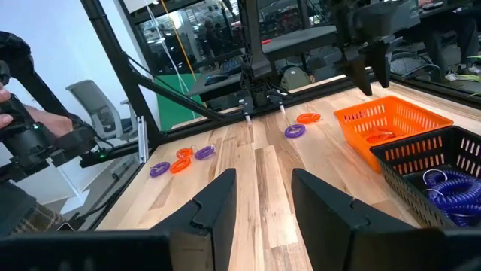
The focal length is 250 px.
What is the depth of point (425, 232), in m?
0.039
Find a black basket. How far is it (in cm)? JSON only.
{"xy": [445, 149], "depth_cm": 31.4}
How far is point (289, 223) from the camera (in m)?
0.318
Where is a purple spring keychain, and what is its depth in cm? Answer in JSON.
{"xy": [294, 131], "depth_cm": 56.0}
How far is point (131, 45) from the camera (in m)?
2.927
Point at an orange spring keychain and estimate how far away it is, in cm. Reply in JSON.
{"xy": [308, 117], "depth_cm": 60.8}
